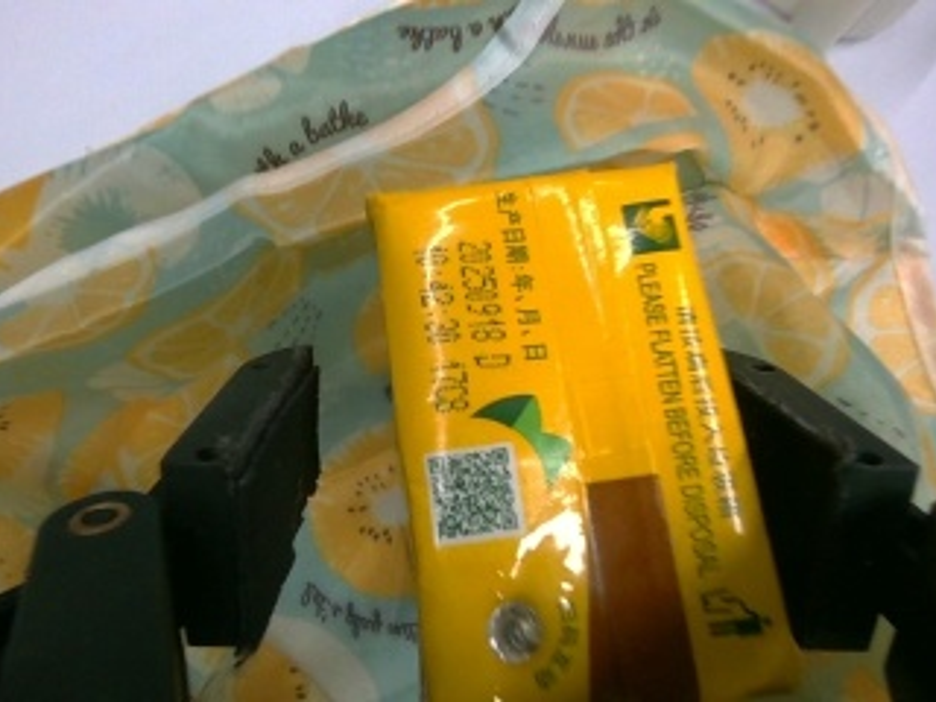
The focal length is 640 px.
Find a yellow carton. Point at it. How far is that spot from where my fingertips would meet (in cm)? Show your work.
Where the fingertips would meet: pixel (501, 393), depth ~ 11.4 cm
Yellow carton: pixel (601, 586), depth ~ 6.9 cm
Ahead = object depth - fingertip depth = 6.9 - 11.4 = -4.5 cm
Right of the fingertips ~ 0.7 cm
Down from the fingertips ~ 1.8 cm
Total distance = sqrt(ahead**2 + right**2 + down**2) = sqrt((-4.5)**2 + 0.7**2 + 1.8**2) = 4.9 cm
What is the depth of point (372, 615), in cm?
16.5
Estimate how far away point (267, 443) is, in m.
0.076
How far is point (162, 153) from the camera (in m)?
0.125
